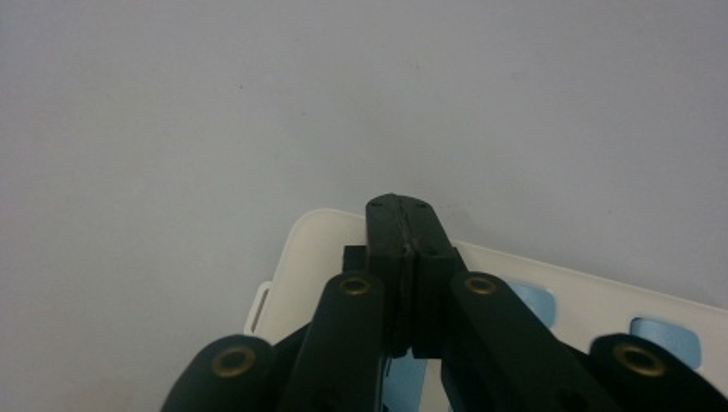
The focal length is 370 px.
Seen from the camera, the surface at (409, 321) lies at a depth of 7.9 centimeters.
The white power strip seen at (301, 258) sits 11.1 centimeters from the camera.
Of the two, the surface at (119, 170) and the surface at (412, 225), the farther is the surface at (119, 170).
